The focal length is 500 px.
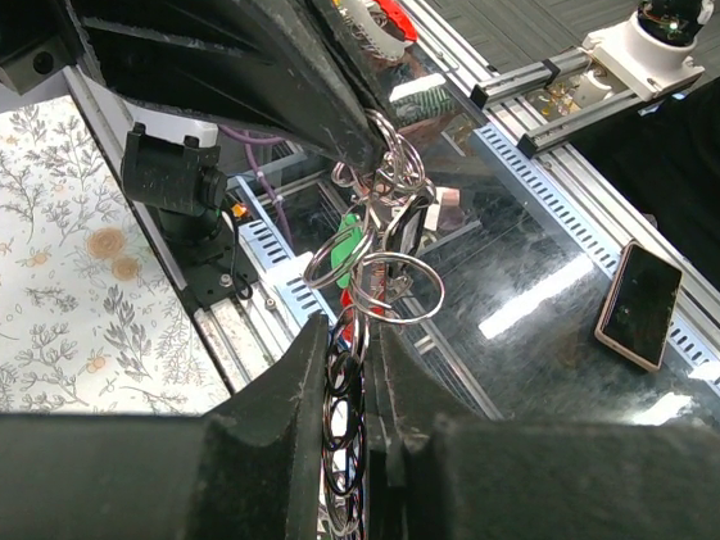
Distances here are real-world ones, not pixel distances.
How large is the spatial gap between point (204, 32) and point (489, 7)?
8.709ft

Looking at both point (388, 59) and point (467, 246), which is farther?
point (388, 59)

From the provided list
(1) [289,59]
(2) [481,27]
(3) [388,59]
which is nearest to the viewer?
(1) [289,59]

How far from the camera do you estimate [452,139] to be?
2.362 feet

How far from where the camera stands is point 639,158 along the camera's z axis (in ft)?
2.889

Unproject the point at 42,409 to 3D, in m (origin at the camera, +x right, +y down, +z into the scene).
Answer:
(-0.291, 0.128, 0.453)

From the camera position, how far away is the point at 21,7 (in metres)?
0.122

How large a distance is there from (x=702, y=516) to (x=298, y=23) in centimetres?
11.0

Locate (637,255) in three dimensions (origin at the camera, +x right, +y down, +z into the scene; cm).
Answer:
(36.2, -1.9, 65.0)

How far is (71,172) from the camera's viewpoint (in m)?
0.582

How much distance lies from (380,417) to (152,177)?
419mm

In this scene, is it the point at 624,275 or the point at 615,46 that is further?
the point at 615,46

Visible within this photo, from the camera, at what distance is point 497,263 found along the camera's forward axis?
0.623 metres

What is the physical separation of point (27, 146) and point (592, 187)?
2.446ft

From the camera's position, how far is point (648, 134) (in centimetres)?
89.2

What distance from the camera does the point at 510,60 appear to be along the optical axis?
2.197 m

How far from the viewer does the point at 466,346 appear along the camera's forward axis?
0.558m

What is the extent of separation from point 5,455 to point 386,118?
111mm

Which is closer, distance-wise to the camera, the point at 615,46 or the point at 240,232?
the point at 240,232

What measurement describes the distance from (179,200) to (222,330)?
0.479 ft

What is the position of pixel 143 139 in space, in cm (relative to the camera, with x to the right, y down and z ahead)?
(-18.8, -11.4, 42.9)

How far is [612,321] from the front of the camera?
1.948ft

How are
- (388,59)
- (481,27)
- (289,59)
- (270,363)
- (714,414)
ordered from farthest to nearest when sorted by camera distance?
(481,27), (388,59), (714,414), (270,363), (289,59)
